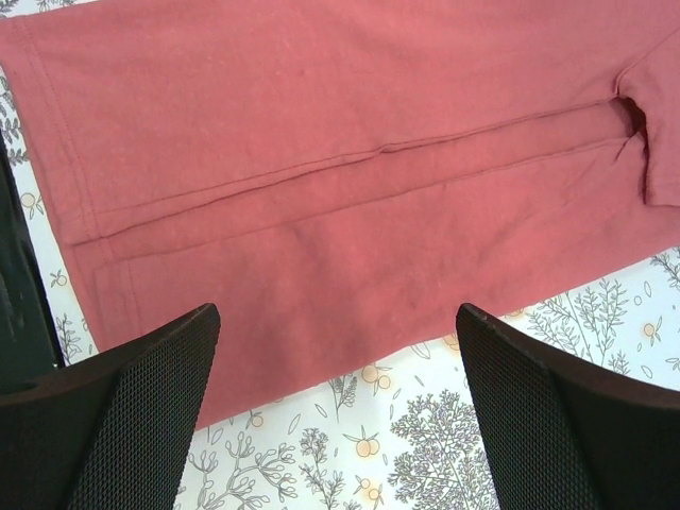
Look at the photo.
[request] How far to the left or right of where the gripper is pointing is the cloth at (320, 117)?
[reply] Roughly 1.2 cm to the left.
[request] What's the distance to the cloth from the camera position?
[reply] It's 26.8 cm away.
